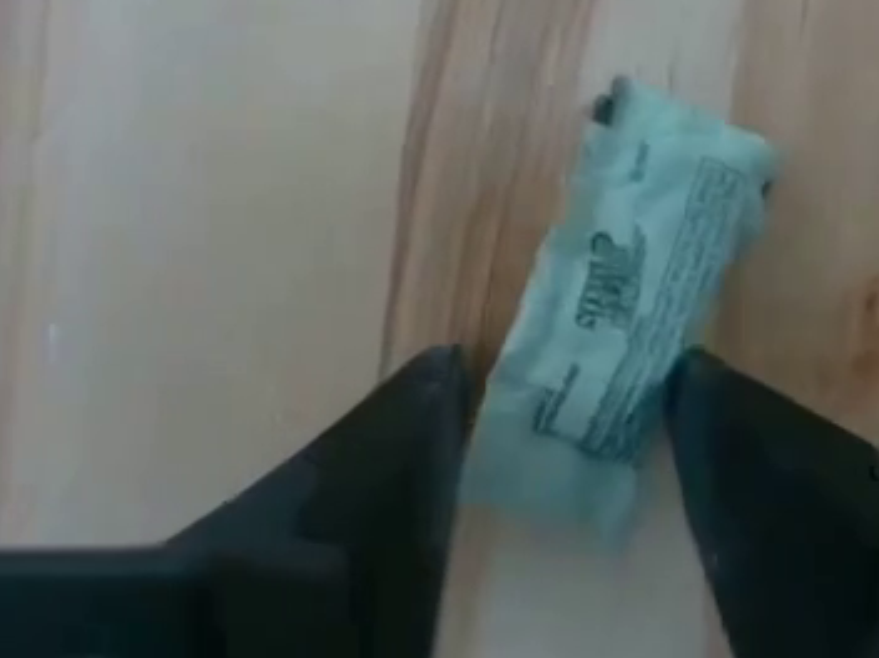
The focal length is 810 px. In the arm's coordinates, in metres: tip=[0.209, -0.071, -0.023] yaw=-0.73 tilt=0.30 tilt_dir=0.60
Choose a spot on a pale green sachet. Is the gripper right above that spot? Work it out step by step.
Pale green sachet: at (671, 180)
Going straight down, the gripper lands at: (567, 382)
Offset right in the image ≈ 0.006 m
Offset up in the image ≈ 0.027 m
Image right, in the arm's axes = (cos(yaw), sin(yaw)) = (cos(-0.73), sin(-0.73)) = (0.745, -0.667)
Image up, in the arm's axes = (-sin(yaw), cos(yaw)) = (0.667, 0.745)
Move = offset right * image right + offset up * image up = 0.006 * (0.745, -0.667) + 0.027 * (0.667, 0.745) = (0.022, 0.016) m
New position = tip + move = (0.209, -0.071) + (0.022, 0.016) = (0.231, -0.055) m
Distance to move = sqrt(0.022^2 + 0.016^2) = 0.027 m
Lined up (within 0.02 m)? 0.027 >= 0.02, so no
